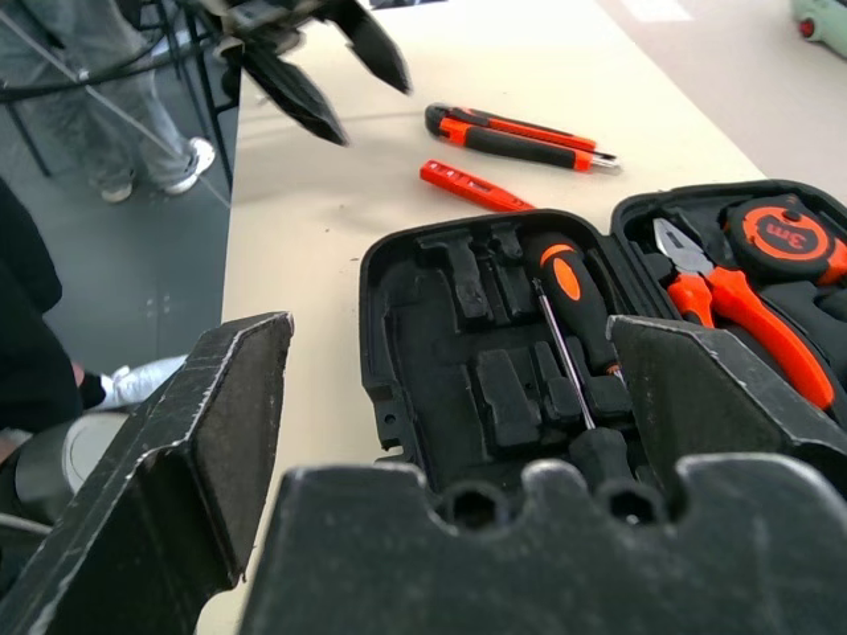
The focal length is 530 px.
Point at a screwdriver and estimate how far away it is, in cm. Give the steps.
Location: (553, 258)
Edge pixels: (558, 318), (601, 295)
Apparent size = sqrt((601 - 558)^2 + (318 - 295)^2) = 49 px
True size: about 2.6 cm
Depth = focal length * true size / apparent size = 530 * 2.6 / 49 = 28.1 cm
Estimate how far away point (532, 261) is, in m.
0.302
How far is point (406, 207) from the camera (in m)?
0.366
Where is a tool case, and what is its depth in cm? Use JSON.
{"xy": [469, 389], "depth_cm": 26.0}
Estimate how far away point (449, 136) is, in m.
0.402
